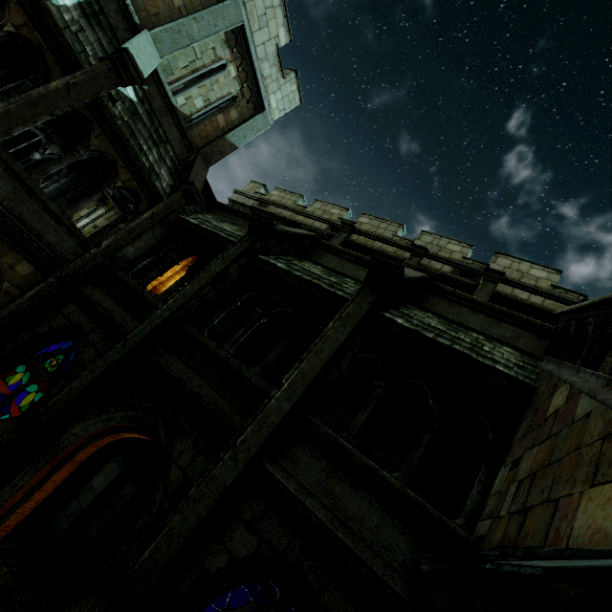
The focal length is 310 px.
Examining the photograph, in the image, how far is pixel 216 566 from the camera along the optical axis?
12.8 feet

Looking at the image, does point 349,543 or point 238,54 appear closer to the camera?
point 349,543

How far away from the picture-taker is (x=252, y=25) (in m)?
10.3

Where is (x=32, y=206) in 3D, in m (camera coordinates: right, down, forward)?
(-6.23, -2.28, 6.98)

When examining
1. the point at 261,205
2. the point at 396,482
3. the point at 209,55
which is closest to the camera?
the point at 396,482

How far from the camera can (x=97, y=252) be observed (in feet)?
26.9

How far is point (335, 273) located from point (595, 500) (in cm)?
680

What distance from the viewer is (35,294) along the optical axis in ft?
24.6

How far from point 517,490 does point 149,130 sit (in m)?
11.0

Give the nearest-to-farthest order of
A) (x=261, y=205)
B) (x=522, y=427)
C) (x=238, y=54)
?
(x=522, y=427) → (x=238, y=54) → (x=261, y=205)

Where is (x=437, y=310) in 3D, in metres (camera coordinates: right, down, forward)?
(3.16, 0.10, 7.35)

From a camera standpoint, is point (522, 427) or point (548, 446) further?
point (522, 427)

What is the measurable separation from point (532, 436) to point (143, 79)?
10061mm

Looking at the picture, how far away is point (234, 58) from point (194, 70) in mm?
1690

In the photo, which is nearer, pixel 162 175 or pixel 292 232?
pixel 292 232

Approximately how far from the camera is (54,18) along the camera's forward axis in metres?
6.00

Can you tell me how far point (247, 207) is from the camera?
57.3 feet

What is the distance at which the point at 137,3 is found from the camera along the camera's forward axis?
26.1 feet

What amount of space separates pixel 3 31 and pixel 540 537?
420 inches

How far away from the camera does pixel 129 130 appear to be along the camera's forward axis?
7.82 m

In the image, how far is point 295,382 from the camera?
16.6 ft

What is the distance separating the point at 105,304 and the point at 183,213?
4003 mm

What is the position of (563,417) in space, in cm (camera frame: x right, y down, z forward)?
(251, 108, 297)
